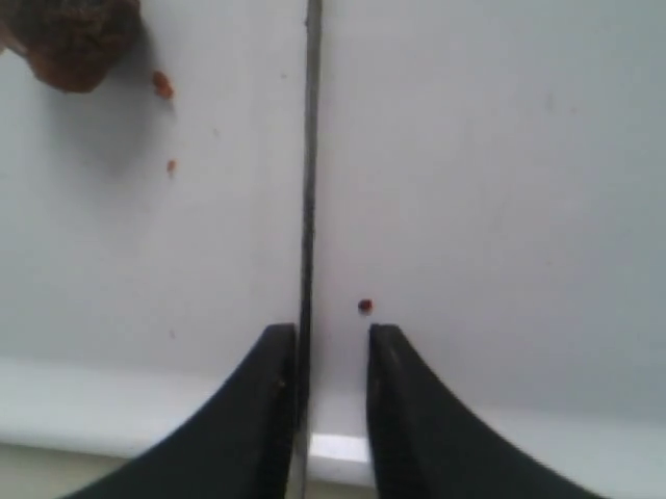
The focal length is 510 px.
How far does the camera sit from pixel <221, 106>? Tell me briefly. Pixel <221, 106> appears at a camera distance of 11 cm.
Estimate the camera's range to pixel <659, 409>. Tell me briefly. From the viewpoint of this photo, pixel <659, 409> is 12 cm away.
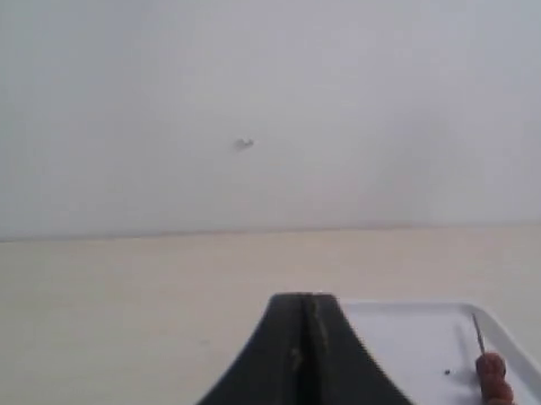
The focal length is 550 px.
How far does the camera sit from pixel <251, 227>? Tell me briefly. Pixel <251, 227> appears at a camera distance of 74 cm.
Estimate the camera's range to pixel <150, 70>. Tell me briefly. From the viewpoint of this photo, pixel <150, 70> is 63 cm away.
